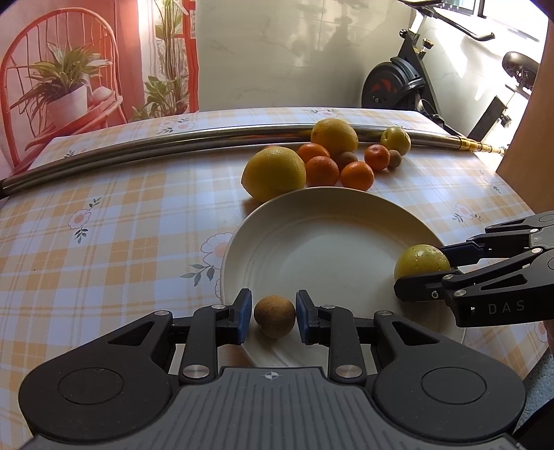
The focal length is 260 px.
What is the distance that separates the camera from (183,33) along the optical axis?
2.554 ft

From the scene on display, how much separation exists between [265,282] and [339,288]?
0.06 m

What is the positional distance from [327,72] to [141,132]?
4.300 feet

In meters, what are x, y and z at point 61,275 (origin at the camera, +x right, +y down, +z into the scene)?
(-0.198, 0.039, 0.181)

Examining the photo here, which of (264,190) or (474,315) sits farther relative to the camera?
(264,190)

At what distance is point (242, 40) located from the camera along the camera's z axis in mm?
1042

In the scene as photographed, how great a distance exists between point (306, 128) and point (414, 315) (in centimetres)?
27.3

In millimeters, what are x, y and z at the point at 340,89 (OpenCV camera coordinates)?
(417, -885, 1374)

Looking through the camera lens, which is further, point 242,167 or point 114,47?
point 114,47

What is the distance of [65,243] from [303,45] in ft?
4.74

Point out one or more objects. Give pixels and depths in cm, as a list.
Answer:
- small brown round fruit [274, 316]: 14.0 cm
- exercise bike [409, 86]: 92.0 cm
- long polished steel tube [139, 142]: 29.2 cm
- table [104, 214]: 23.7 cm

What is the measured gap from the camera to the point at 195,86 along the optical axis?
102.3 centimetres

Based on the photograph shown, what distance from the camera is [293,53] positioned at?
3.796 ft

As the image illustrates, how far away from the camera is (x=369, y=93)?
1.23 m

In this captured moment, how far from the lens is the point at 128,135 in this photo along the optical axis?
14.27 inches

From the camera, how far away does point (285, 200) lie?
22.7 centimetres

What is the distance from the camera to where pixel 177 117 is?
1.353 ft

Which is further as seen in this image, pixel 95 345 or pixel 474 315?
pixel 474 315
